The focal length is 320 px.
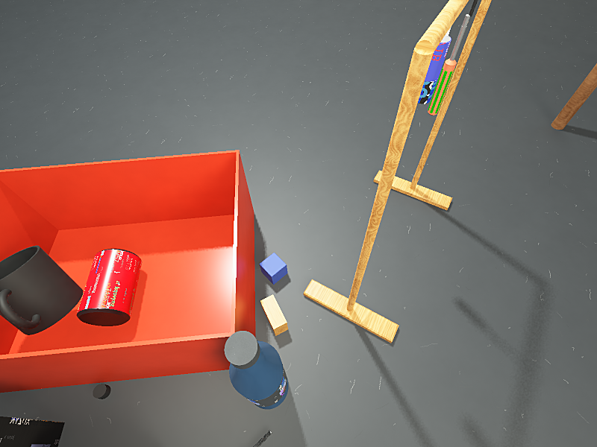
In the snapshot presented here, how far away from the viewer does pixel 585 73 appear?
0.911 metres

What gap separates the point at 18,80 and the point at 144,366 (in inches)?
41.73

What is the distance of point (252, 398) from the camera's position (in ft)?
1.156

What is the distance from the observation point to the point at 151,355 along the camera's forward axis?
1.283 ft

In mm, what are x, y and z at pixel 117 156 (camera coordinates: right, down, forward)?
(-437, -163, 775)

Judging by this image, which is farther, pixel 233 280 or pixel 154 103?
pixel 154 103

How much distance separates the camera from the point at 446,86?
0.364 metres

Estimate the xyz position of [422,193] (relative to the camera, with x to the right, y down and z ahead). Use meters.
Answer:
(0.257, -0.063, 0.665)

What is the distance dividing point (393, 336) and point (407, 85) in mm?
411

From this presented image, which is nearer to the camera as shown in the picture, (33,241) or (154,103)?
(33,241)

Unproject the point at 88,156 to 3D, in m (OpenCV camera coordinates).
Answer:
(-0.508, -0.161, 0.776)

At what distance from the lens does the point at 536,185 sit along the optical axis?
0.682 m

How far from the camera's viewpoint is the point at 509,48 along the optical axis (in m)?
0.998

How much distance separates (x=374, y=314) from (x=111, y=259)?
43.8 cm

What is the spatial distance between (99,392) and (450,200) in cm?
69.3

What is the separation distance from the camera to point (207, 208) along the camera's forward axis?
0.637m

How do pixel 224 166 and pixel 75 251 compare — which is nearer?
pixel 224 166

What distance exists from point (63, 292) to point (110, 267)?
6.9 cm

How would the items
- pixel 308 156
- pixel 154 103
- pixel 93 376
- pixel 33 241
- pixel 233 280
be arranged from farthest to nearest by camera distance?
pixel 154 103
pixel 308 156
pixel 33 241
pixel 93 376
pixel 233 280

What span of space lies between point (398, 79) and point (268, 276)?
710mm

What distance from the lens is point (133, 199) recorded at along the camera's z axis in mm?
594

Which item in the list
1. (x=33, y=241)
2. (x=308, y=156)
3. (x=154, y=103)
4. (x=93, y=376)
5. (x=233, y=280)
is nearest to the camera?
(x=233, y=280)

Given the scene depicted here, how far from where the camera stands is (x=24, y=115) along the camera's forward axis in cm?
87.7
